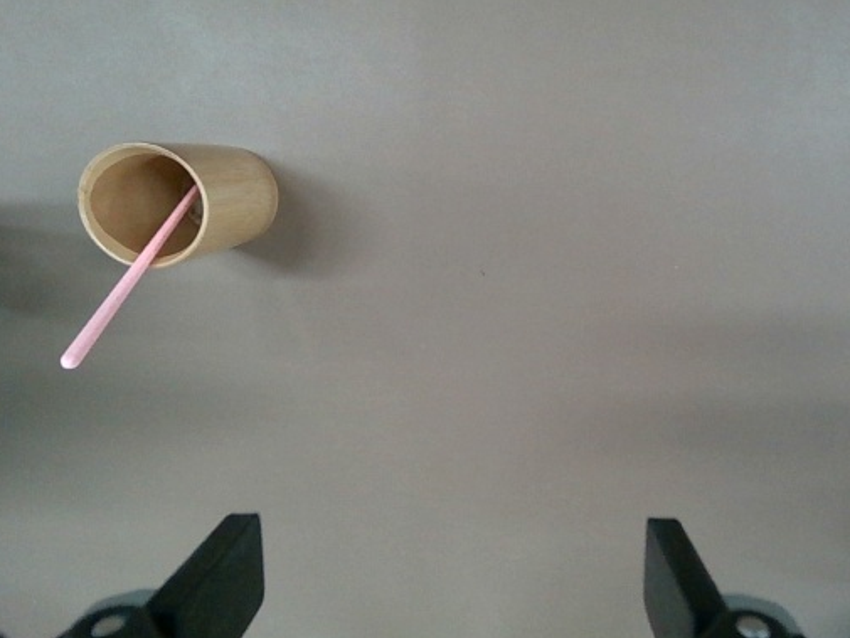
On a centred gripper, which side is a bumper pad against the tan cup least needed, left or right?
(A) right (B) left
A
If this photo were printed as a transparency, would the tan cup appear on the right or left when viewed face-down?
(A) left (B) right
B
